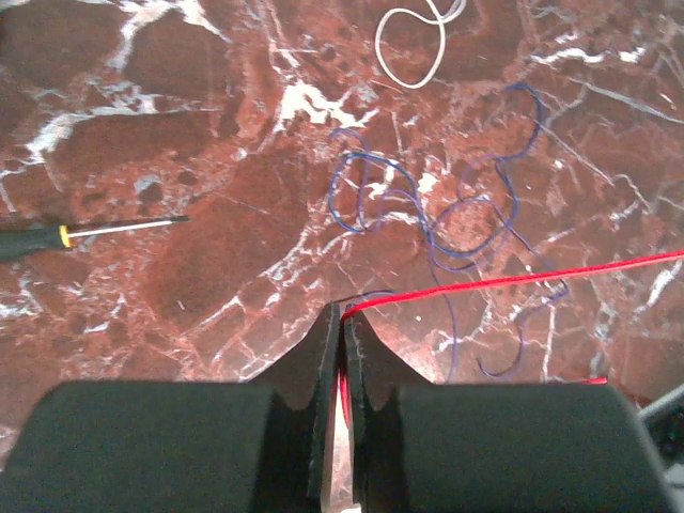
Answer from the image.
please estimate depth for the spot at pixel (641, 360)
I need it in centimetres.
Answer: Approx. 50.1 centimetres.
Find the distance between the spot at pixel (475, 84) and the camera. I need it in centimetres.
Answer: Approx. 40.1 centimetres.
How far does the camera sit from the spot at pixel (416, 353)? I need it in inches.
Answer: Approx. 14.8 inches.
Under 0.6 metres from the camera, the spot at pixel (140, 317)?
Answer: Yes.
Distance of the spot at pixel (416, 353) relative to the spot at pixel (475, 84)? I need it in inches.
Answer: Approx. 10.3 inches.
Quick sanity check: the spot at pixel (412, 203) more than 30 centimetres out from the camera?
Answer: Yes.
